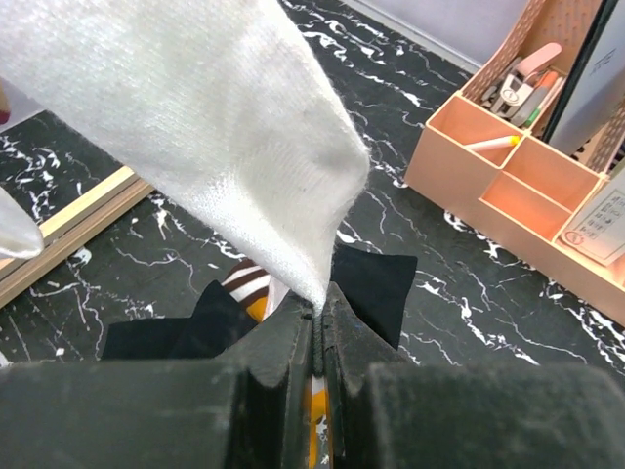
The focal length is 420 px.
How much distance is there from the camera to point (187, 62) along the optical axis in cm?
8.1

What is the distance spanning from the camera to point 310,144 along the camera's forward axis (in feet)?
0.316

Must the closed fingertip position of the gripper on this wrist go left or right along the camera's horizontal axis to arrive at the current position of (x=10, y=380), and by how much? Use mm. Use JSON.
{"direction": "left", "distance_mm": 25}

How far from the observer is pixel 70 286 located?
384 millimetres

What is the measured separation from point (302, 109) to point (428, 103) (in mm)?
518

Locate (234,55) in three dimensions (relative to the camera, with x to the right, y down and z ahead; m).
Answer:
(-0.015, -0.035, 0.083)

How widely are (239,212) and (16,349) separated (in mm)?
350

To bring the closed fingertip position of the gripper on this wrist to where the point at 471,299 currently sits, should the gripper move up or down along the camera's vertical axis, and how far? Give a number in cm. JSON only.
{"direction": "down", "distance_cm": 4.5}

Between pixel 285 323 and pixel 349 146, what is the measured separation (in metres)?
0.044

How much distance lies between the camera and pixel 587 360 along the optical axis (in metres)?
0.387

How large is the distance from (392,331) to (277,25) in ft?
1.023

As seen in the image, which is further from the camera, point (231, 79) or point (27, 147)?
point (27, 147)

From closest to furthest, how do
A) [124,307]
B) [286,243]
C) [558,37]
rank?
1. [286,243]
2. [124,307]
3. [558,37]

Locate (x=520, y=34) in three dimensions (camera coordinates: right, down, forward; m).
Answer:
(0.270, -0.258, 0.536)

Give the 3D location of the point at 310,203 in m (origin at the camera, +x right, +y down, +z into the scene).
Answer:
(-0.001, -0.008, 0.108)

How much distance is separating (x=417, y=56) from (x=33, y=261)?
0.546 meters

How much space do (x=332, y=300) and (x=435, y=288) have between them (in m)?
0.321

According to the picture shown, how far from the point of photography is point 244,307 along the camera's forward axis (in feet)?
1.140

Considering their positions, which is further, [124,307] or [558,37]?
[558,37]

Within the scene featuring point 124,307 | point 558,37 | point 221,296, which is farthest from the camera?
point 558,37

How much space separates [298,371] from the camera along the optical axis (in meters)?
0.074

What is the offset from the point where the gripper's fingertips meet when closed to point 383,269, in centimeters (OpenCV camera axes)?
(6.7, 1.4, 25.6)

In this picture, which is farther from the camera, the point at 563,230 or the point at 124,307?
the point at 563,230

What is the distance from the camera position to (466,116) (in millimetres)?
442

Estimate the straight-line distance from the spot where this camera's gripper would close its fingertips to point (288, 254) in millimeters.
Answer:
40

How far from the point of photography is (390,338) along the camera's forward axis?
1.155 ft

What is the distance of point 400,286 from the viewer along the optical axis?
1.292ft
